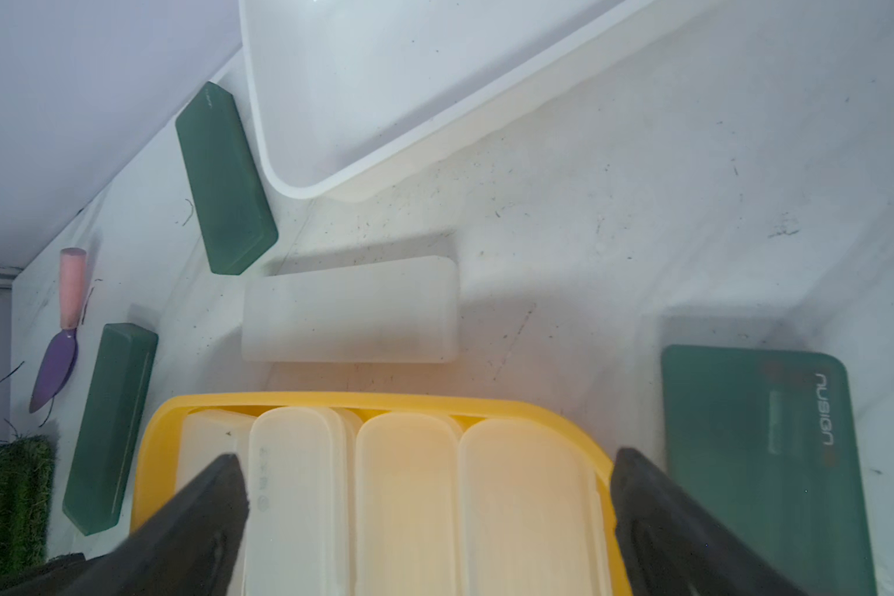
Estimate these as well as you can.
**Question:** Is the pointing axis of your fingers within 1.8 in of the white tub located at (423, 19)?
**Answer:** no

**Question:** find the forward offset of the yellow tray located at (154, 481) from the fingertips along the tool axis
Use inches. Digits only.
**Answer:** 5.4

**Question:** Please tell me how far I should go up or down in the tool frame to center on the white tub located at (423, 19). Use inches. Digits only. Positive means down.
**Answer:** -4.0

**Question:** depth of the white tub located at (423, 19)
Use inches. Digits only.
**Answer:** 13.0

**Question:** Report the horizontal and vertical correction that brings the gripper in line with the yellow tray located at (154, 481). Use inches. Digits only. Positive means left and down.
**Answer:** [8.4, 8.0]

